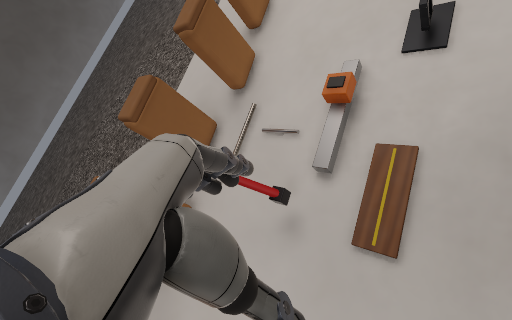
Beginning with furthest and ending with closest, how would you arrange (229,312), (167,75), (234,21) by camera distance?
(167,75), (234,21), (229,312)

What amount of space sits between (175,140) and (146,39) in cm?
455.1

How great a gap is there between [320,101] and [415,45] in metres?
0.245

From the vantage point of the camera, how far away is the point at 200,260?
0.095 m

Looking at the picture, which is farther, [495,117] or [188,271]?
[495,117]

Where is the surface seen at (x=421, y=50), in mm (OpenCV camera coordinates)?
(379, -251, 602)

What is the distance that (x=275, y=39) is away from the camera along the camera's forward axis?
0.932 m

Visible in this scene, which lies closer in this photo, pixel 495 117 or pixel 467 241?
pixel 467 241

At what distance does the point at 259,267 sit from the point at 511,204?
0.475 meters

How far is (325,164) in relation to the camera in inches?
23.18

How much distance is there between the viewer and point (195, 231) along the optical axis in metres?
0.095

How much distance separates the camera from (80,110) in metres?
4.353

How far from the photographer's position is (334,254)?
1.737 feet

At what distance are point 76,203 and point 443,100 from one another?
64.4 centimetres

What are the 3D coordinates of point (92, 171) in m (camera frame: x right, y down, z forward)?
(-1.937, 0.136, 3.114)

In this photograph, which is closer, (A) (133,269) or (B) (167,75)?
(A) (133,269)

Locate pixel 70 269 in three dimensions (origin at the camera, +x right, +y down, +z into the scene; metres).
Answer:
(-0.044, 0.026, 0.063)

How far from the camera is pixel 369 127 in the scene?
59.9 cm

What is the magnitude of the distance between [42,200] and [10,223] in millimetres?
934

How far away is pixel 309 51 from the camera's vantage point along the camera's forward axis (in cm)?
81.1

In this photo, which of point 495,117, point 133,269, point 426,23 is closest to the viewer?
point 133,269

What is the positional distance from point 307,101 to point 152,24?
4.280 metres

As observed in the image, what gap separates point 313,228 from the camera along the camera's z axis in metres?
0.575
